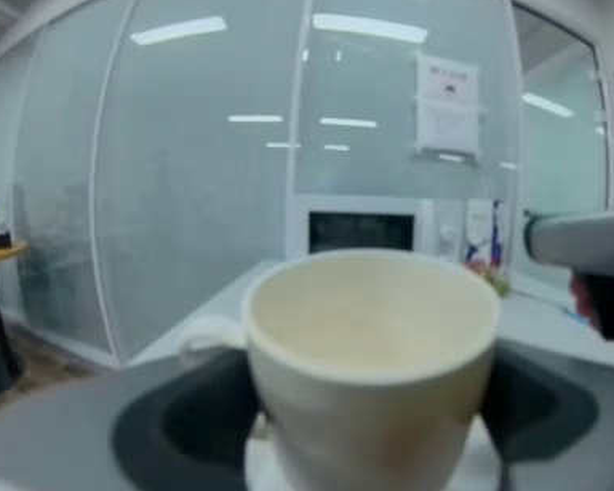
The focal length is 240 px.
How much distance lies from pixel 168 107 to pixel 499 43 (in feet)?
5.424

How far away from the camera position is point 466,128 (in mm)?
829

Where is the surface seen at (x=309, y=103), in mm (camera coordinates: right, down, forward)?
(-10, -575, 892)

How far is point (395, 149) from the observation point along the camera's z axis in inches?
34.96

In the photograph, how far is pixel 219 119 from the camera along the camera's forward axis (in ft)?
3.105

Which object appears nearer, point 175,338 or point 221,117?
point 175,338

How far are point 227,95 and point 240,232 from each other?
586 mm

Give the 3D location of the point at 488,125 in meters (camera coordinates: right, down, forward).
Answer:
(0.809, -0.553, 0.818)

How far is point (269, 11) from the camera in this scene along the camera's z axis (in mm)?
840

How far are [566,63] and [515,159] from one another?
988mm

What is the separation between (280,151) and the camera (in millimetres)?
940

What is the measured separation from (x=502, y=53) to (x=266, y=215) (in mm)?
1423

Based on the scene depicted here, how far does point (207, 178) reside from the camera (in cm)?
99.3

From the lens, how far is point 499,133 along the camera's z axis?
81.7cm

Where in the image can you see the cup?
(371, 375)

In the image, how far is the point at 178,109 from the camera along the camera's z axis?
0.959m
